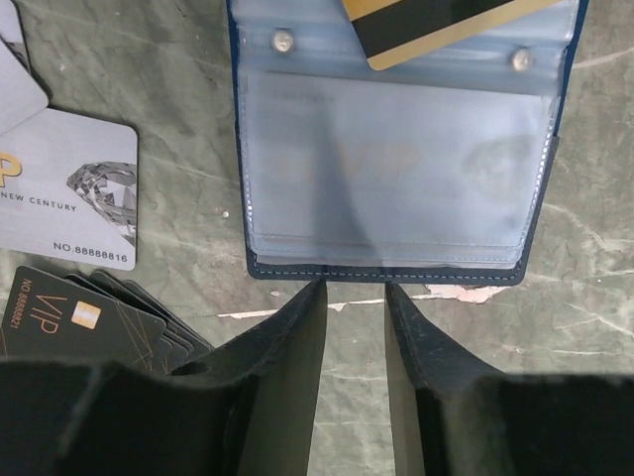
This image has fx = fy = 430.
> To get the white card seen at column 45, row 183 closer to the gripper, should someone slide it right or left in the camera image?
right
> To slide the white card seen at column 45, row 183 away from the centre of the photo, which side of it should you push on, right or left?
right
